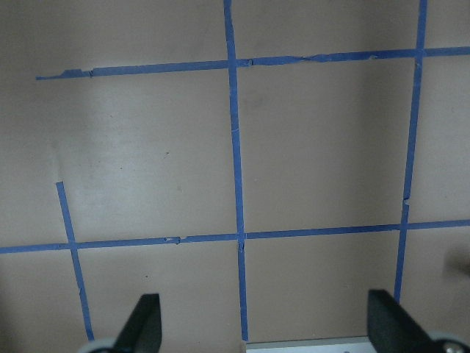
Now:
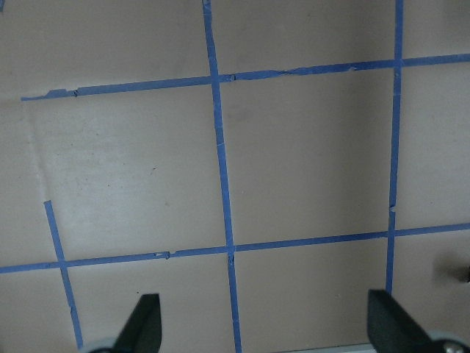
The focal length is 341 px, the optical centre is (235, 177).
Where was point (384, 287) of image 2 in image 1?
[392, 281]
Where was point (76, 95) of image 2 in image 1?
[91, 75]
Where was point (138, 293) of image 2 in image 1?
[147, 278]
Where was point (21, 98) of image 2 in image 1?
[36, 77]
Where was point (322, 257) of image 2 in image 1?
[332, 247]
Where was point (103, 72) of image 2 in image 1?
[119, 53]
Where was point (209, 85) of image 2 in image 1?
[226, 70]
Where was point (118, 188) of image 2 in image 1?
[131, 172]
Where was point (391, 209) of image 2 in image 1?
[404, 202]
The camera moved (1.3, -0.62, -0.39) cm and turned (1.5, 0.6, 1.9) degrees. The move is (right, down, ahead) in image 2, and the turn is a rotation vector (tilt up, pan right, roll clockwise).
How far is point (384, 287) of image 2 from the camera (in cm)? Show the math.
Match in image 1: (392, 281)
Lens distortion: small
Without the rotation = (392, 281) rotated by (-1.5, -0.6, -1.9) degrees = (392, 285)
Shift in x = 392 - 384 = 8 px, too small to triangulate
Depth ≈ 53.5 cm
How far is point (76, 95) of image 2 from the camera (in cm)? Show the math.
Match in image 1: (91, 75)
Lens distortion: small
Without the rotation = (91, 75) rotated by (-1.5, -0.6, -1.9) degrees = (85, 89)
Shift in x = 85 - 76 = 9 px, too small to triangulate
Depth ≈ 43.6 cm
